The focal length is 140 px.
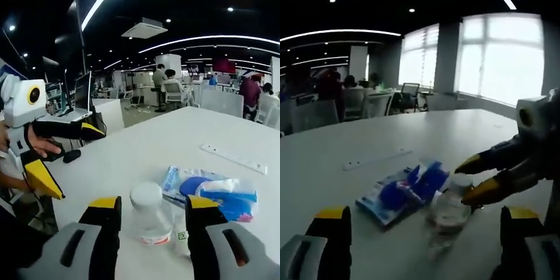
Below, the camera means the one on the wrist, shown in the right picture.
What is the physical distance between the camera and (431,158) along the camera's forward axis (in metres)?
0.55

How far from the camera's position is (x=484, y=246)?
0.22m

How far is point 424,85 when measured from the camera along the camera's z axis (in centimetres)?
374.0

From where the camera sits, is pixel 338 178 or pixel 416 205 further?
pixel 338 178

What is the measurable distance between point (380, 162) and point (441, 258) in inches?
15.50

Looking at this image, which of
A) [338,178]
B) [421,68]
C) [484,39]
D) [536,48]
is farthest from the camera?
[421,68]

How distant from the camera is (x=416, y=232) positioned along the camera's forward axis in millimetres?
273

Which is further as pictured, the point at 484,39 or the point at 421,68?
the point at 421,68

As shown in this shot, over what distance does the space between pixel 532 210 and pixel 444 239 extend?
278 mm

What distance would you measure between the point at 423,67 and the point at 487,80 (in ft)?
6.66

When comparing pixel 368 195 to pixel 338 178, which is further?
pixel 338 178

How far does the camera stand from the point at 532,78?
4.785 ft

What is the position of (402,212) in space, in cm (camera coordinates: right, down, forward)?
(-4.6, 18.1, 32.3)

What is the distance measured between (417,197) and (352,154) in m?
0.37

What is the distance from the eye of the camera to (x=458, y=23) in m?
2.21

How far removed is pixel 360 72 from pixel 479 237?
5646mm

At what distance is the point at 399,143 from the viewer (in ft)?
2.18

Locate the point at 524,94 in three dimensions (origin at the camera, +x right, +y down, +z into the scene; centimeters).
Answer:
(157.2, -72.0, 166.6)

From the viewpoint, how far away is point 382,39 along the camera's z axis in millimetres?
4236

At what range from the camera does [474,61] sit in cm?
232.0

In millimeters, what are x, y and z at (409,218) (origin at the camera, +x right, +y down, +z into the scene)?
(-29, 189, 307)

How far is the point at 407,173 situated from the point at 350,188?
0.628 ft

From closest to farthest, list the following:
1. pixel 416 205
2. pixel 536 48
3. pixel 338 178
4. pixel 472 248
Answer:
pixel 472 248, pixel 416 205, pixel 338 178, pixel 536 48
